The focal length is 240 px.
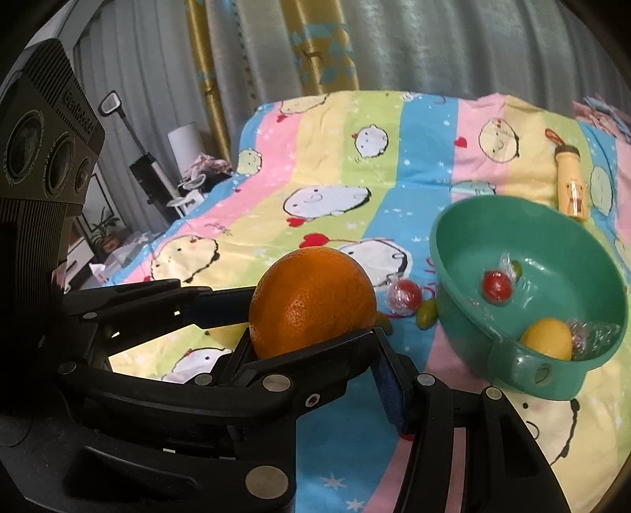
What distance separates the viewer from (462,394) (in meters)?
0.07

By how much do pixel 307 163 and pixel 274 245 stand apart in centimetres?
29.5

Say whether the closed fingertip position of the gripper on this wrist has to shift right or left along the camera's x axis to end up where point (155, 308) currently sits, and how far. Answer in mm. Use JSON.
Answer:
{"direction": "left", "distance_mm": 73}

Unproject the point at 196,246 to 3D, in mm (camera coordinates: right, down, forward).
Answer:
(-208, -41, 395)

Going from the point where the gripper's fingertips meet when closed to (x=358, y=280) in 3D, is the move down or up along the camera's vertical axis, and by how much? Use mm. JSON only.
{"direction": "up", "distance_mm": 32}

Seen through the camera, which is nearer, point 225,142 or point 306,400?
point 306,400

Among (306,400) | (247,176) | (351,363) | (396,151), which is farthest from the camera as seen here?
(247,176)

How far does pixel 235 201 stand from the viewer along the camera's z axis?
1.730 feet

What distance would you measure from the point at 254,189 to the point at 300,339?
53.8cm

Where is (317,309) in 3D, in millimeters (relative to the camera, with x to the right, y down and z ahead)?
(1, 15, 90)

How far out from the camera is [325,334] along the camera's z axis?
0.294ft

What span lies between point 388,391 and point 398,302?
0.434ft

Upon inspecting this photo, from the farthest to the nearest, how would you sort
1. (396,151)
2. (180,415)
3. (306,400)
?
(396,151)
(306,400)
(180,415)

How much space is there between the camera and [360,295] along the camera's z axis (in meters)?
0.10

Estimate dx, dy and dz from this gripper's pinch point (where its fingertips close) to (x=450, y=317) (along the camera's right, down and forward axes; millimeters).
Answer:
(96, -3, 21)

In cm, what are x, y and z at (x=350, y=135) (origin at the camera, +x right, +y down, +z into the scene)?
(8.0, -29.7, 47.7)

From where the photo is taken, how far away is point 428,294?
227 millimetres

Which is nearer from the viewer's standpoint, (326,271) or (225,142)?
(326,271)

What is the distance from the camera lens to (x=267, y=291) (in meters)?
0.10

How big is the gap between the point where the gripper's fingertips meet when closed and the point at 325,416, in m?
0.08

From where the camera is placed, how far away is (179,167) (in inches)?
40.30

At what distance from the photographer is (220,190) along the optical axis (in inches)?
22.43

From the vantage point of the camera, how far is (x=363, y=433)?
138mm

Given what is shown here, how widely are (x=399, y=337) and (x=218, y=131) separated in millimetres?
1235

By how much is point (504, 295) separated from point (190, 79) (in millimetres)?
1495

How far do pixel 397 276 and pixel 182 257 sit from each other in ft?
1.12
